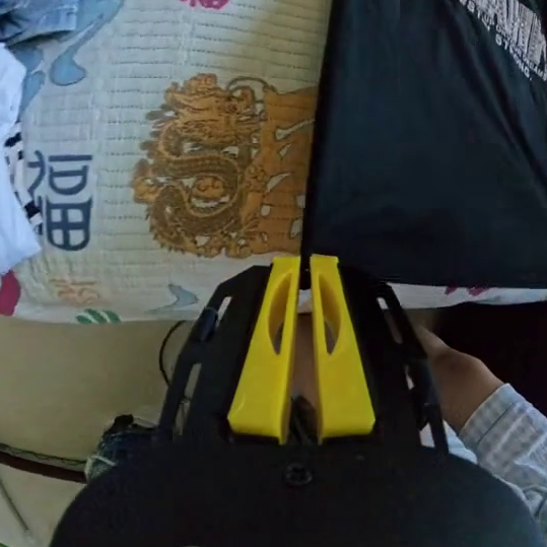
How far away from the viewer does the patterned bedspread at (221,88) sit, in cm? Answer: 21 cm, roughly.
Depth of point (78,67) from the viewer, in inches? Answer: 7 in, roughly.
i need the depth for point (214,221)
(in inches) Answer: Roughly 10 in from the viewpoint.
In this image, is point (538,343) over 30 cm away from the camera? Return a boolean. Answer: true
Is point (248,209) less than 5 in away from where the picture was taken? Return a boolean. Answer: false
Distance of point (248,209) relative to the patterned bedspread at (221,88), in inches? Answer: I'd say 4 in.
